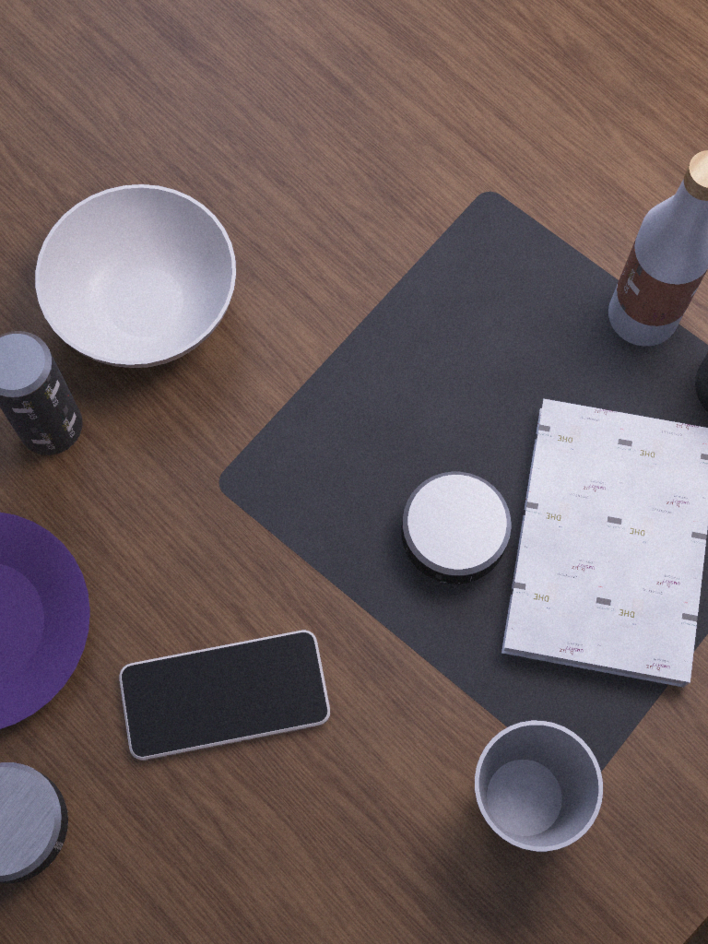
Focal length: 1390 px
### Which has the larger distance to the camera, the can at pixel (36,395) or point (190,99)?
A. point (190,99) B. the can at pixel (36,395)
A.

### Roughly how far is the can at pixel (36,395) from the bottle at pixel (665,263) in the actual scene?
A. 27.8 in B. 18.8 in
B.

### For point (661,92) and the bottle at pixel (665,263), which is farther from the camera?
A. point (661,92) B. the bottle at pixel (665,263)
A.

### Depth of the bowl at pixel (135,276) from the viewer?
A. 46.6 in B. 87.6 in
A.

